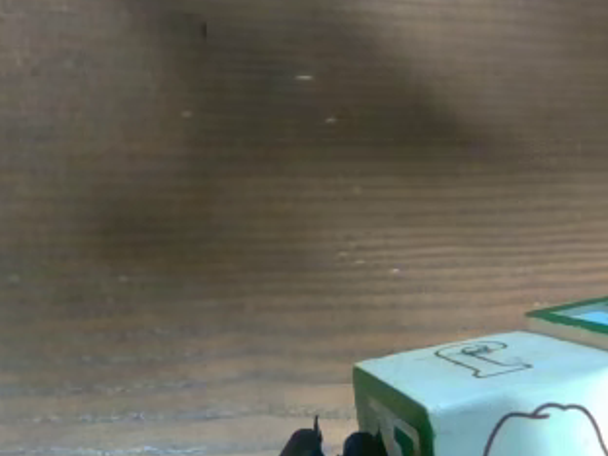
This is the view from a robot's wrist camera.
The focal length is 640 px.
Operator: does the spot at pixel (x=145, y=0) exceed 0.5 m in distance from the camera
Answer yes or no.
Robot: no
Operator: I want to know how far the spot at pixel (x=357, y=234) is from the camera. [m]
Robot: around 0.219 m
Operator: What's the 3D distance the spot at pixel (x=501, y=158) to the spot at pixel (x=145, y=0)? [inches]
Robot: around 5.5 in
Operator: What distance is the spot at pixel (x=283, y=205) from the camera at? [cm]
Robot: around 21.4 cm
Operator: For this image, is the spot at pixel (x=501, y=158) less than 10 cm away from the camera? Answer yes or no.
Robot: no
